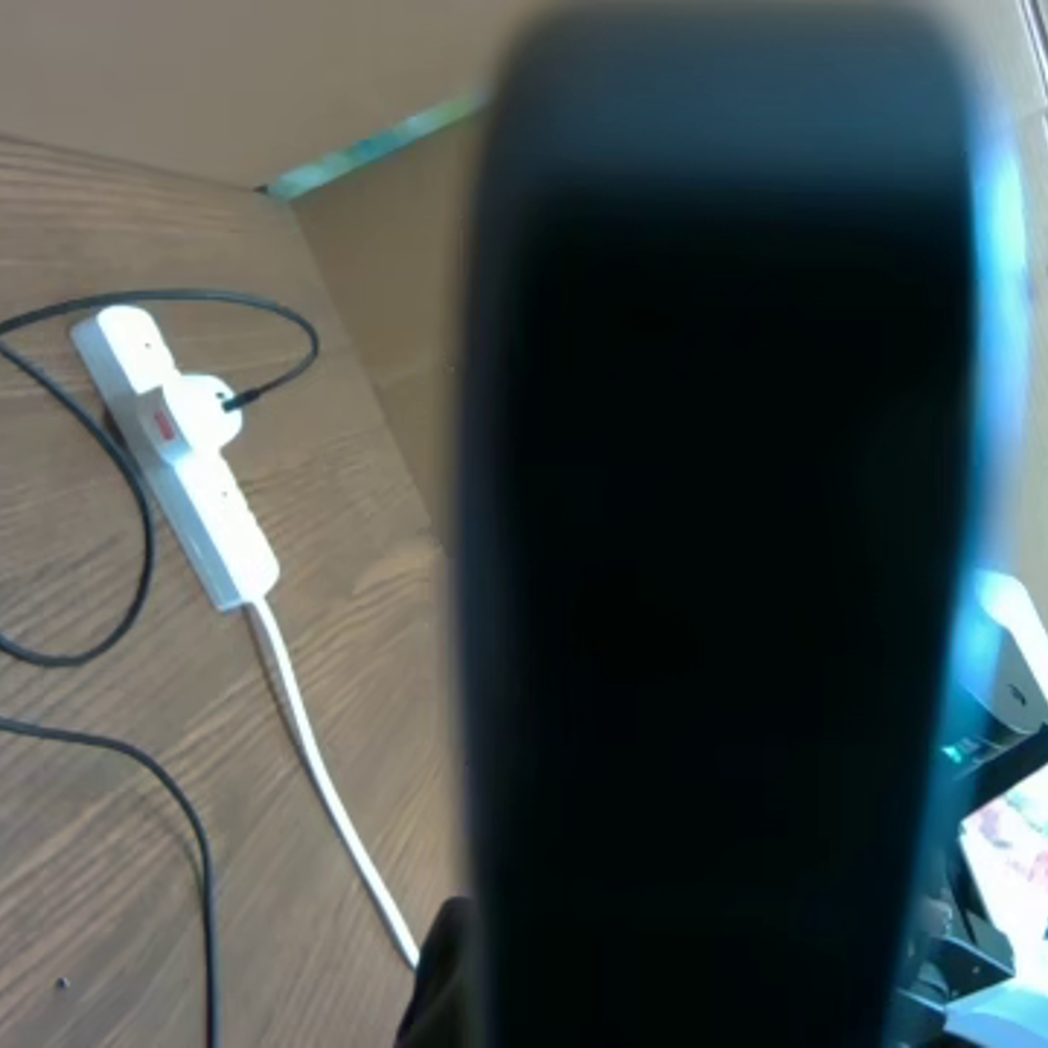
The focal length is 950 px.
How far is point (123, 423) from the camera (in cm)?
59.9
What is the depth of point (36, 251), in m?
0.589
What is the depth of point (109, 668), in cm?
52.0
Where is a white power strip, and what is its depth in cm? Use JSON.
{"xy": [179, 426], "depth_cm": 58.3}
